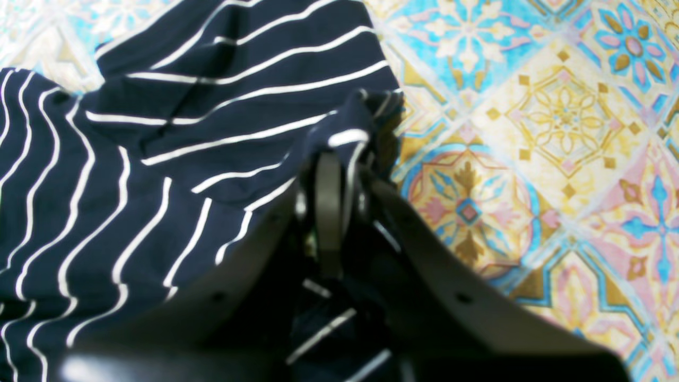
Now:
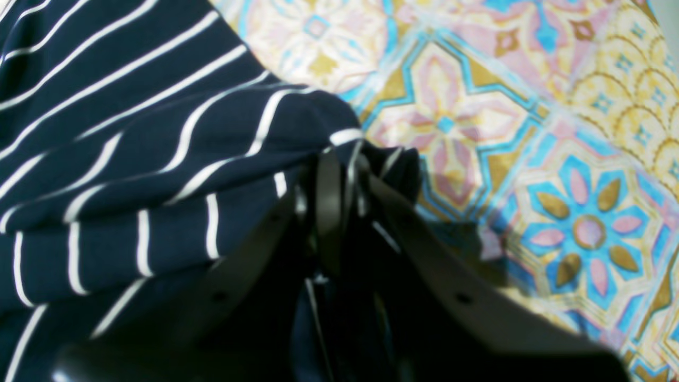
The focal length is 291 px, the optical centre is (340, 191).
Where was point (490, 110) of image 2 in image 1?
[618, 332]
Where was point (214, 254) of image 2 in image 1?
out of view
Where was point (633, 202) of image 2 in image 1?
out of view
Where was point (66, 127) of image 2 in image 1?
hidden
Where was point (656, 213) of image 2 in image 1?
out of view
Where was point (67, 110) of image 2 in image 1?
hidden
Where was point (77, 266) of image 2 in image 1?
out of view
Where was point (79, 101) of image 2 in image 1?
hidden
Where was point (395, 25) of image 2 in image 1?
[543, 227]
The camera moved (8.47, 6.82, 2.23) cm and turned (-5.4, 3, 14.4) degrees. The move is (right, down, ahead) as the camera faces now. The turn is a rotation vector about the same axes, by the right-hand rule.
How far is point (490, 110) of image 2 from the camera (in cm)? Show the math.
Match in image 1: (618, 332)
Lens distortion: small
With the camera's turn undone = (618, 332) rotated by (5.4, -3, -14.4) degrees = (604, 229)
Parallax in y = 229 − 110 = 119 px
Pixels from centre = 229 − 191 = 38 px
Depth = (focal length × move down − pixels from centre × move ahead) / parallax = (291 × 6.82 − 38 × 2.23) / 119 = (1984.62 − 84.74) / 119 = 1899.88 / 119 = 16.0 cm
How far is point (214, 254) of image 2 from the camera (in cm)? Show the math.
Match in image 1: out of view, so can't triangulate
Depth ≈ 12.8 cm
